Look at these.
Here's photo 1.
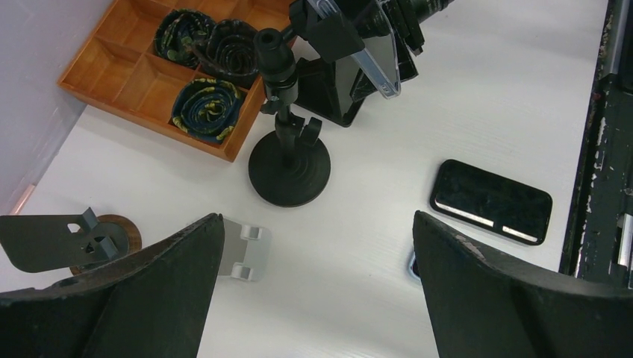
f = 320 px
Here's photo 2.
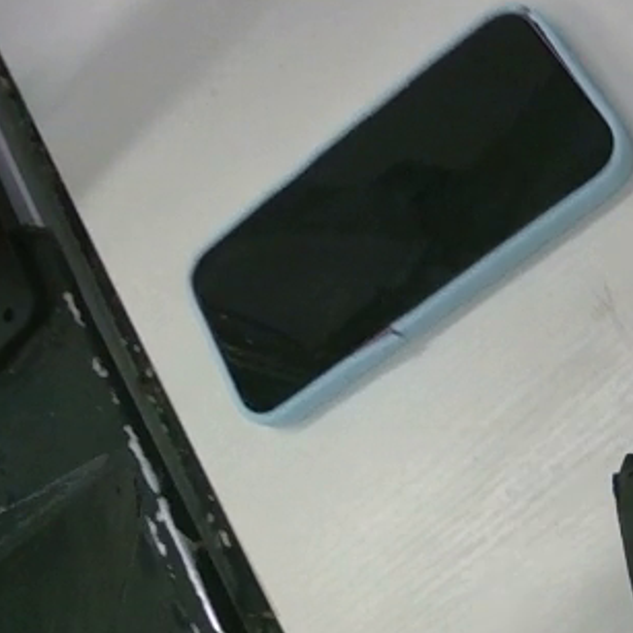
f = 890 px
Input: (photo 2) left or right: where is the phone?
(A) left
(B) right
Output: (B)
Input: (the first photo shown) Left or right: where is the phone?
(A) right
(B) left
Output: (A)
